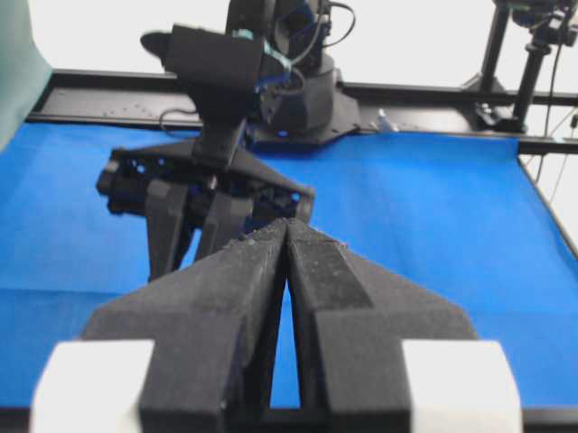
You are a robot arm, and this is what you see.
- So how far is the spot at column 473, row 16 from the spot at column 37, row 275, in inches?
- about 31.9 inches
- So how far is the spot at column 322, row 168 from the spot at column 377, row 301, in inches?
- about 25.5 inches
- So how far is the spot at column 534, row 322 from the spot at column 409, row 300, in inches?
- about 20.1 inches
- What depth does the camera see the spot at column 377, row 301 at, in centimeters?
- about 6.5 centimeters
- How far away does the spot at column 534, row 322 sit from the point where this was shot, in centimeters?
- about 51.9 centimeters
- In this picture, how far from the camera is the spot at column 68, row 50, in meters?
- about 0.949 meters
